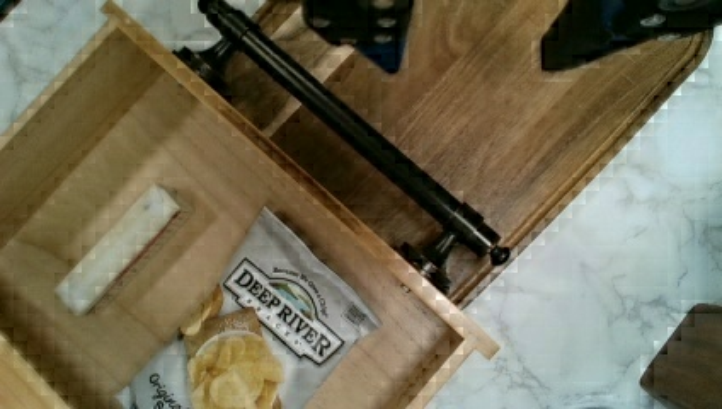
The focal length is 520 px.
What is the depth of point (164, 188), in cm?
43.3
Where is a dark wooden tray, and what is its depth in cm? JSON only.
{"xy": [511, 128], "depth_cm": 45.1}
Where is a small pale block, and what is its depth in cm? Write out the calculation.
Location: (120, 251)
Endpoints: (66, 304), (169, 196)
Span in pixels = sqrt((169 - 66)^2 + (304 - 196)^2) = 149 px
Actual span ≈ 11.4 cm
Depth = focal length * actual span / span in pixels = 520 * 11.4 / 149 = 39.8 cm
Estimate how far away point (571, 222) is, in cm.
44.2
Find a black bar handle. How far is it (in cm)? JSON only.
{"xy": [358, 142], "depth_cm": 38.7}
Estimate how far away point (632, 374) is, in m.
0.425
